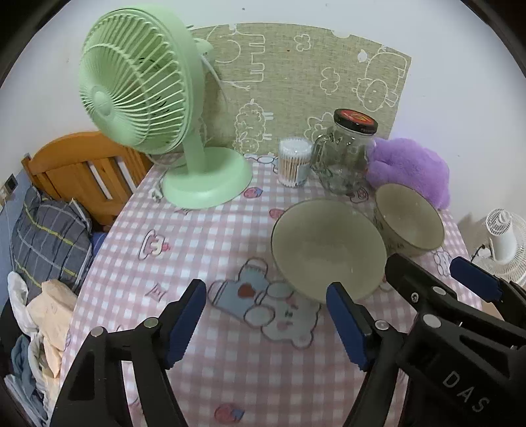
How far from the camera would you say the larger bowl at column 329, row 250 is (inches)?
Maybe 9.4in.
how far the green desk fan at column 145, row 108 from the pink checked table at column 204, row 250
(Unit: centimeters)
It's about 19.4cm.
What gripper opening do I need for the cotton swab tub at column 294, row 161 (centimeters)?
Looks like 5.3cm.
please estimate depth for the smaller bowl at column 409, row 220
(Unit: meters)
Depth: 0.262m.
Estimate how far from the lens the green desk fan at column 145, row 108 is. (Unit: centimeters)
Approximately 14.2cm.
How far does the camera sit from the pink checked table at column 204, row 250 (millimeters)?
Depth: 269mm.
